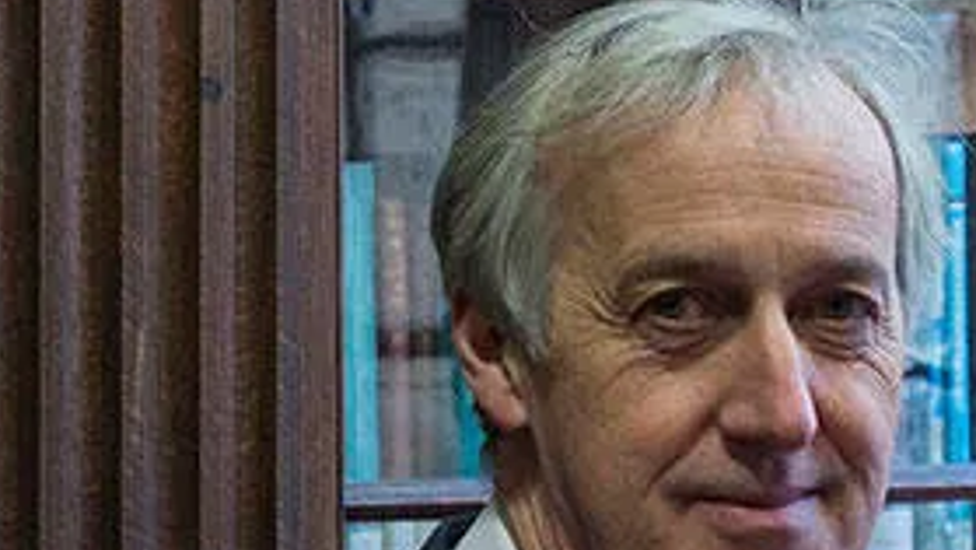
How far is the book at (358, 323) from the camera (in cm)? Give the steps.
Edge pixels: (358, 161), (362, 483)
Physical size ≈ 22.8 cm
Size in the image = sqrt((362 - 358)^2 + (483 - 161)^2) = 322 px
Focal length ≈ 3170 px
Depth = focal length * physical size / size in the image = 3170 * 22.8 / 322 = 224.5 cm
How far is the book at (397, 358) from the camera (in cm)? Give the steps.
Edge pixels: (406, 204), (406, 479)
Physical size ≈ 19.6 cm
Size in the image = 479 - 204 = 275 px
Depth = focal length * physical size / size in the image = 3170 * 19.6 / 275 = 225.9 cm
